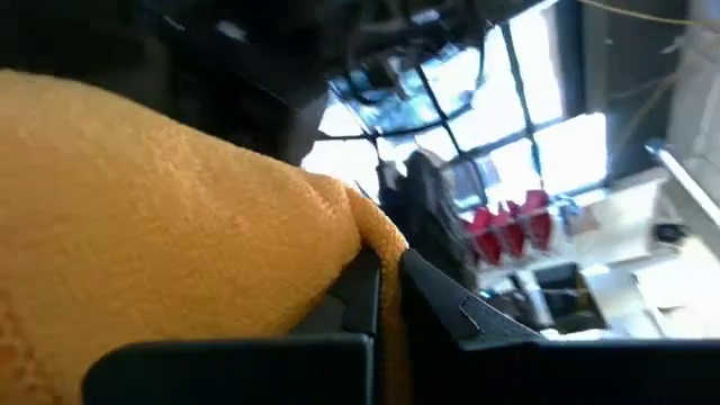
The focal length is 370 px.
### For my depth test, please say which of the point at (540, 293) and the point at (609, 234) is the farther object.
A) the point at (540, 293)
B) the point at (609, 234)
B

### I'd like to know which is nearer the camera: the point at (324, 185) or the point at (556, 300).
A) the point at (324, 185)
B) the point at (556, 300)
A

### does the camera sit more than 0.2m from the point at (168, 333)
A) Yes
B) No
B

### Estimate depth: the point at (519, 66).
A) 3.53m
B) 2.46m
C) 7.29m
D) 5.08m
A

